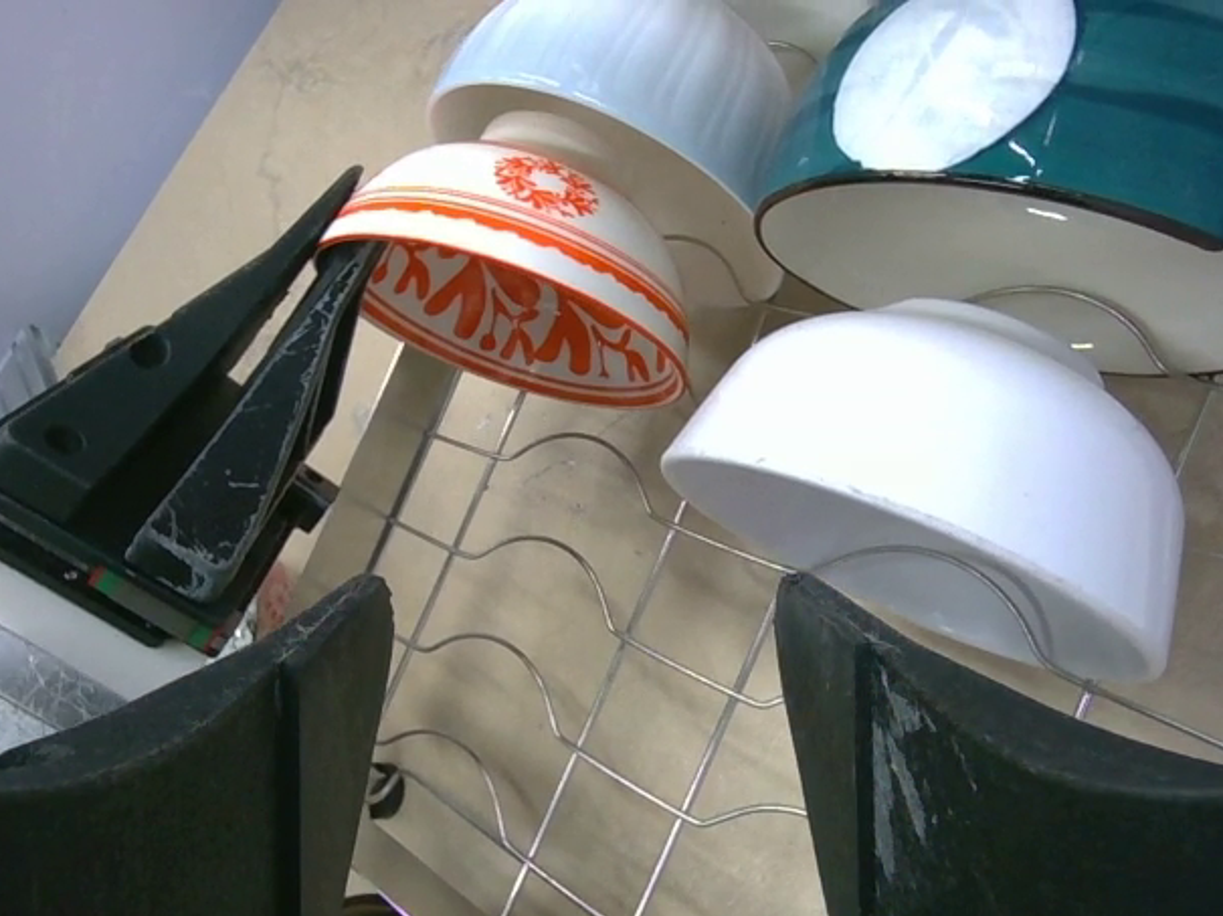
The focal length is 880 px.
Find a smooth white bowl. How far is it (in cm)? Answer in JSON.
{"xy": [906, 425], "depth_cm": 16.2}
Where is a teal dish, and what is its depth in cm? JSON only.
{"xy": [1060, 160], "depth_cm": 15.2}
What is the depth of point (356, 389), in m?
0.452
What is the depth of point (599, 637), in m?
0.334
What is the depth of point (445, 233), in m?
0.209
